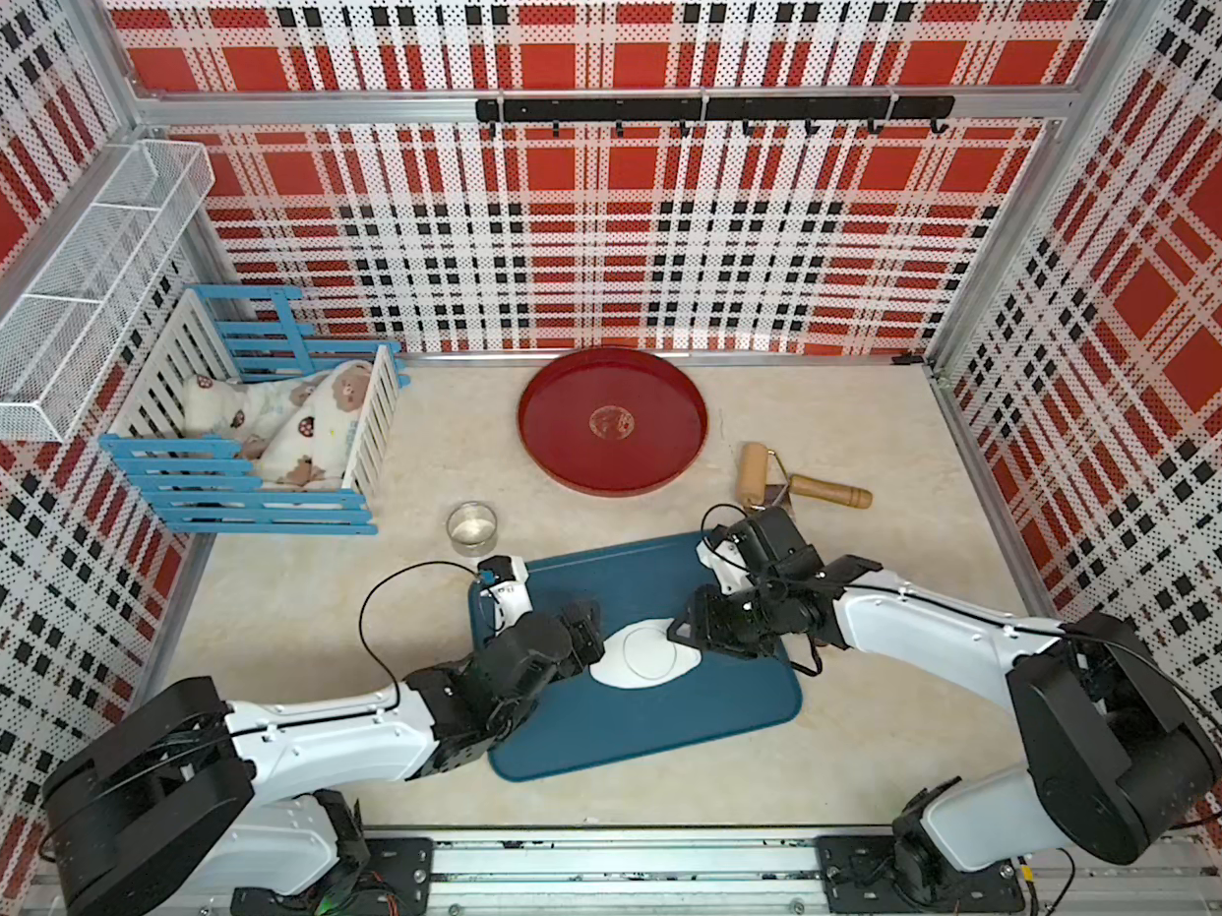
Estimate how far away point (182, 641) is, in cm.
93.0
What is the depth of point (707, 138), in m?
0.980
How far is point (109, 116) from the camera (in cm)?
89.2
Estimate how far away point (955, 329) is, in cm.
119.5
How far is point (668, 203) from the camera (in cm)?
106.7
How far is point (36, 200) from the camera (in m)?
0.770
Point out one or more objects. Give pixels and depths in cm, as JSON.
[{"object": "teal plastic tray", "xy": [478, 596], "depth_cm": 94.7}, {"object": "wooden rolling pin", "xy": [763, 482], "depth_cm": 105.2}, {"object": "aluminium base rail", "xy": [887, 902], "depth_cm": 73.1}, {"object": "blue white toy crib", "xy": [225, 418], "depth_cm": 105.9}, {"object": "white wire mesh basket", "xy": [37, 369], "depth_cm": 70.5}, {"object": "round red tray", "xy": [624, 422], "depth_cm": 114.3}]
